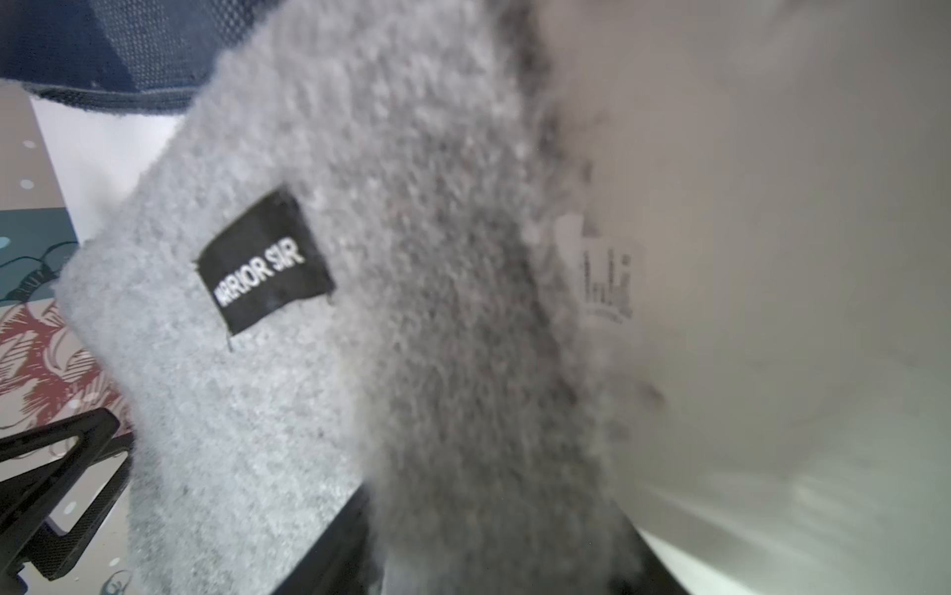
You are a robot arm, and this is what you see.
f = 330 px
lateral and vertical gripper move to the black label (cm):
left by 5, then up by 6
the grey cloth at (249,397) lateral position vs fingertips (cm):
left by 7
gripper-frame in-plane fingertip move to the blue cloth at (120,56) (cm):
left by 14, then up by 11
